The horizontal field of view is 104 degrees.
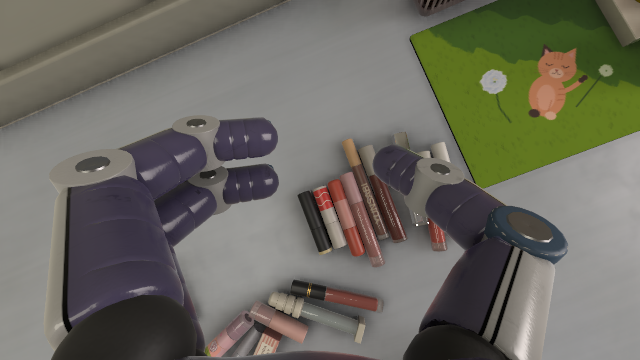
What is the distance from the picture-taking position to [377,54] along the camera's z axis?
31.3 cm

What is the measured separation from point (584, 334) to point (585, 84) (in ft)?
0.899

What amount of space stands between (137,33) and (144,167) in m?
0.322

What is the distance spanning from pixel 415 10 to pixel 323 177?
238 mm

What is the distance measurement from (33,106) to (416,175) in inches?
19.36

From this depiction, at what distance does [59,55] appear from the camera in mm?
285

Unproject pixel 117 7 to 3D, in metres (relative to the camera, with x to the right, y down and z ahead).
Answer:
(-0.222, -0.189, 0.276)

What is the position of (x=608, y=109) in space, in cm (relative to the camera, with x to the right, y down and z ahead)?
(32.3, -7.9, 28.2)

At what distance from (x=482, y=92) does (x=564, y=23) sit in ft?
0.409

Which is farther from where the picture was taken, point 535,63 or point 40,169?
point 40,169

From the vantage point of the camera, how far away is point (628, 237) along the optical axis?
10.67 inches

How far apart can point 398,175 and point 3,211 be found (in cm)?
51.5

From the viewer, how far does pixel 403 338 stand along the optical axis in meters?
0.281

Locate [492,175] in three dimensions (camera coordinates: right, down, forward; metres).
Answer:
(0.196, -0.005, 0.286)

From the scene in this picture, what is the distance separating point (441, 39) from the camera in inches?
12.01

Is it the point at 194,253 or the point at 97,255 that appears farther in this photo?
the point at 194,253

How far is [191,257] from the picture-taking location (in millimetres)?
310

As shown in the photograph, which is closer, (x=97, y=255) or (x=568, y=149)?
(x=97, y=255)

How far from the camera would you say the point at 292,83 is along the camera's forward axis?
1.046ft

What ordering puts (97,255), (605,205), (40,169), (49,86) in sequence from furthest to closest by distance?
(40,169), (49,86), (605,205), (97,255)

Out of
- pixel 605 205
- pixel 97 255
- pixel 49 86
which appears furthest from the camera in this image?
pixel 49 86

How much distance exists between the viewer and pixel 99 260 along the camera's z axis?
0.144 ft

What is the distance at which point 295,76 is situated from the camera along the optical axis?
1.048ft
